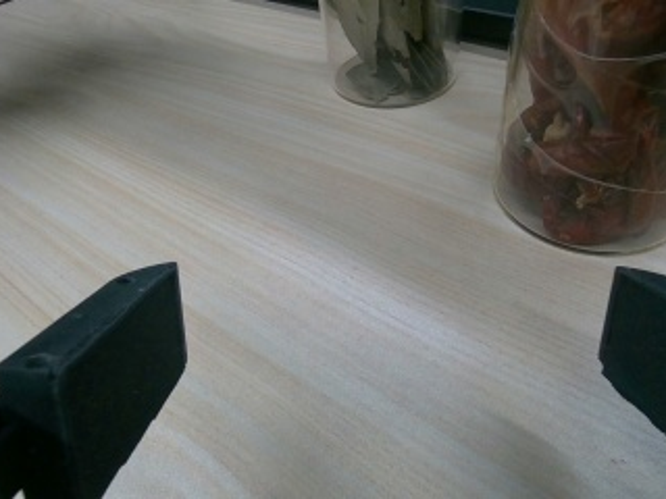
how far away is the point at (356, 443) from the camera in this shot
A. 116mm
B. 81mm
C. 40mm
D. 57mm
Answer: A.
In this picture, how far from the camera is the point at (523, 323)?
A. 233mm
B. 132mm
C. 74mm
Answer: B.
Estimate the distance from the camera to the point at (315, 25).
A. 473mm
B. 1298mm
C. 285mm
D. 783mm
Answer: C.
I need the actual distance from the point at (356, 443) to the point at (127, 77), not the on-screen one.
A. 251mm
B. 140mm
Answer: A.
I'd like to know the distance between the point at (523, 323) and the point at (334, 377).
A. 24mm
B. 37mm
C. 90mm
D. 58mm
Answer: D.
